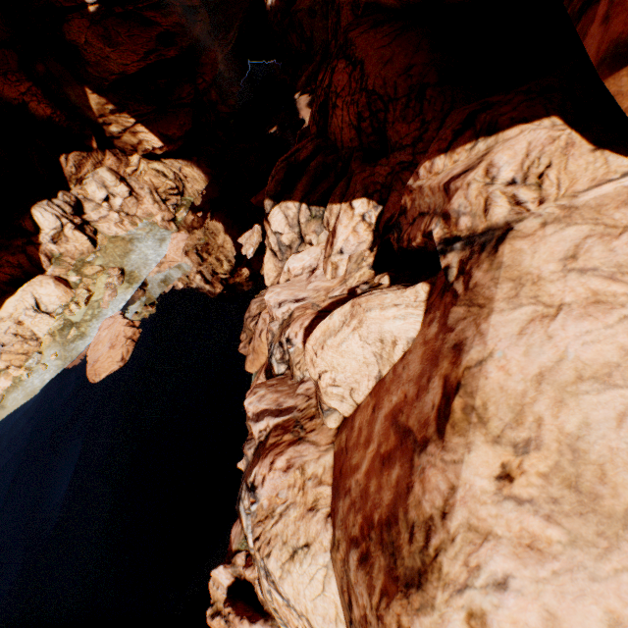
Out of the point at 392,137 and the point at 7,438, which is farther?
the point at 7,438

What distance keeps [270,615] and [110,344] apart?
17.8 metres

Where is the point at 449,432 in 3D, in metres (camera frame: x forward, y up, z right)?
(3.62, -1.36, 1.57)

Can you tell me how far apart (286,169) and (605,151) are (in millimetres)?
10842

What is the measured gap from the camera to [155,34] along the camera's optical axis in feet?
74.7

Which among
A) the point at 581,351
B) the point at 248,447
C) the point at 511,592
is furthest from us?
the point at 248,447

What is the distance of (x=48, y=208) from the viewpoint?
23.2 m

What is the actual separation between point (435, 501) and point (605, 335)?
100 inches

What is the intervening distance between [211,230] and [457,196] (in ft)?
77.7

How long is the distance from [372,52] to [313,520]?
1388cm

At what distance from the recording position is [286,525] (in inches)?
212

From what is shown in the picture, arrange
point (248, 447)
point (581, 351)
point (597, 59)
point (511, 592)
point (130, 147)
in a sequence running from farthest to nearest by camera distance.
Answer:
point (130, 147)
point (248, 447)
point (597, 59)
point (581, 351)
point (511, 592)

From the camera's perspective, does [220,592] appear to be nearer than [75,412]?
Yes

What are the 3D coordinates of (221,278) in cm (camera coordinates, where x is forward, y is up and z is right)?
(2156, 246, -637)

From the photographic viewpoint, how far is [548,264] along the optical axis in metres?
3.97

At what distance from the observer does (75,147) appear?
2473cm

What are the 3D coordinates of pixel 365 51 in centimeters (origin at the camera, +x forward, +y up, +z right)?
(1102, 921, 181)

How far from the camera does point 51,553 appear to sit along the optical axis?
13922mm

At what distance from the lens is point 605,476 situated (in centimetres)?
286

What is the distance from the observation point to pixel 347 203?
11.6 meters

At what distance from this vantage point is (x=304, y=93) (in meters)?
37.1

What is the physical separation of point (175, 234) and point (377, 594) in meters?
27.8

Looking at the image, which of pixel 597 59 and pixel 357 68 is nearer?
pixel 597 59
